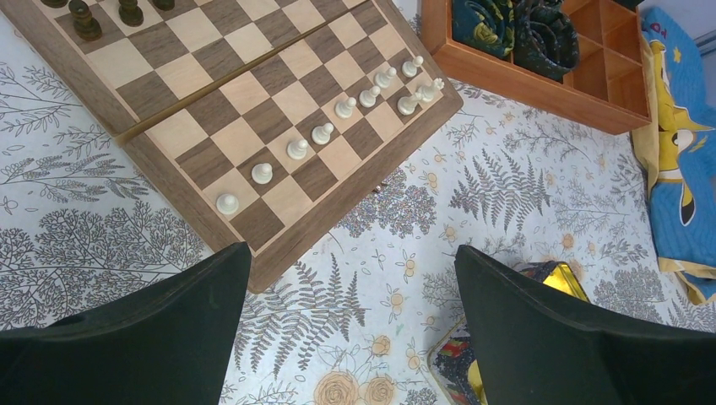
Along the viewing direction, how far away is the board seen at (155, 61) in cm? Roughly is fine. 27 cm
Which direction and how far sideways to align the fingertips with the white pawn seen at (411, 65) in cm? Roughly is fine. 5 cm right
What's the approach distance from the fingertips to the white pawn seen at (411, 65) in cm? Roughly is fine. 26 cm
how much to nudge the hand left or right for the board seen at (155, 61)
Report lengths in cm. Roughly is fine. 15 cm left
